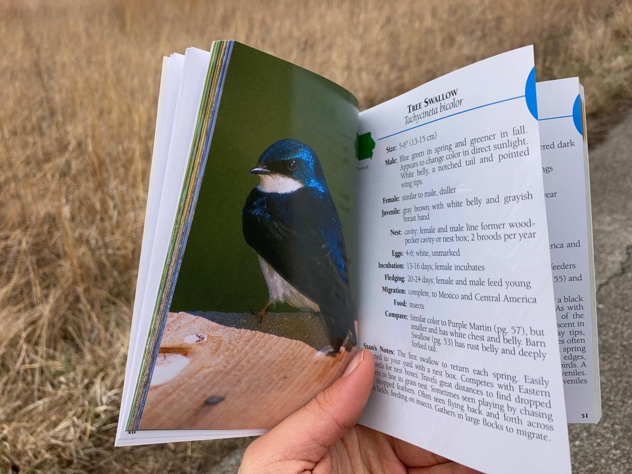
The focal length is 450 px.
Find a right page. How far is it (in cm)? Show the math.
Position in the image: (570, 242)
Edge pixels: (557, 80), (585, 421)
Apparent size = √((585 − 557)² + (421 − 80)²) = 342 px
True size ≈ 13.9 cm
Depth = focal length × true size ÷ apparent size = 450 × 13.9 ÷ 342 = 18.3 cm
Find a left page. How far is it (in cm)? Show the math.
Position in the image: (255, 263)
Edge pixels: (211, 437), (306, 70)
Apparent size = √((306 − 211)² + (437 − 70)²) = 379 px
True size ≈ 15.2 cm
Depth = focal length × true size ÷ apparent size = 450 × 15.2 ÷ 379 = 18.0 cm
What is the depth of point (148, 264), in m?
0.174
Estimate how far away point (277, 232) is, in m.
0.182
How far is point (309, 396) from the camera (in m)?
0.197
